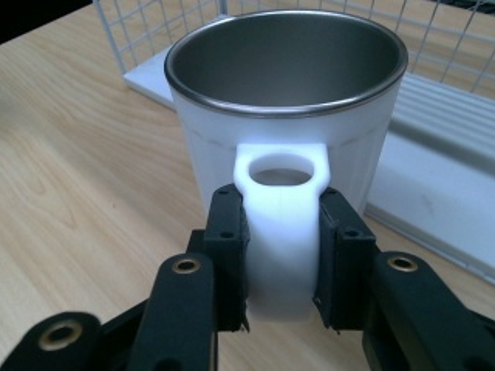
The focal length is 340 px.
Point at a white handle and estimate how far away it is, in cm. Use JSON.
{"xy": [280, 170], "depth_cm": 10.6}
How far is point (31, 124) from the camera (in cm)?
31.9
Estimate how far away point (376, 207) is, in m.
0.223
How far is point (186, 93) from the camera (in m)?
0.102
